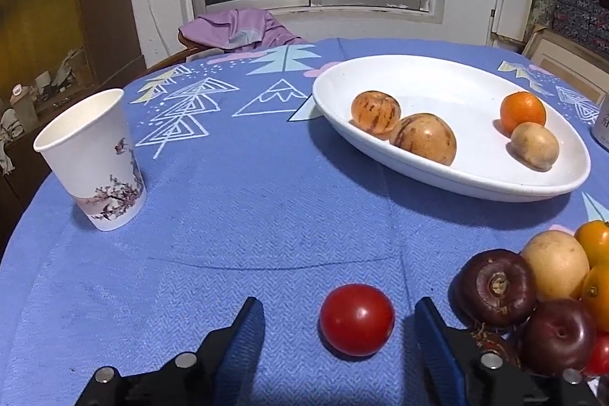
Passing an item from the spot of the red tomato at x=356, y=319 to the spot of the paper cup, which image direction does it move: left or right?
Answer: Left.
If the picture were gradually cropped from its right side, which of the red tomato at x=356, y=319 or the paper cup would survive longer?
Answer: The paper cup.
